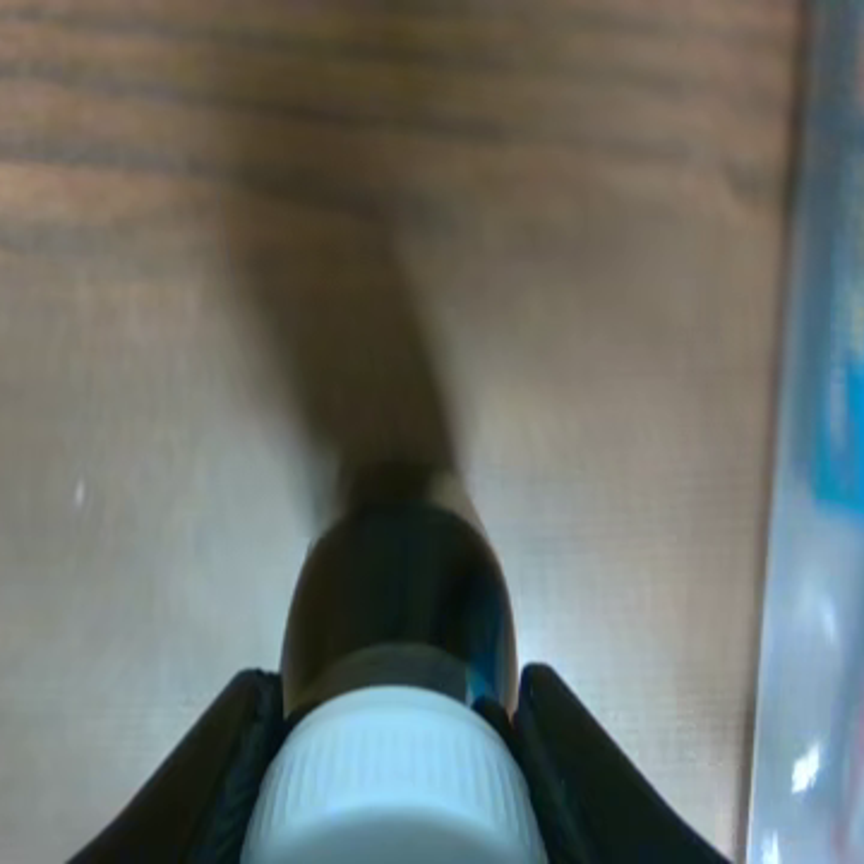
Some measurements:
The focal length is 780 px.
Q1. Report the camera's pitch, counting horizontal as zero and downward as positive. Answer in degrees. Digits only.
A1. 80

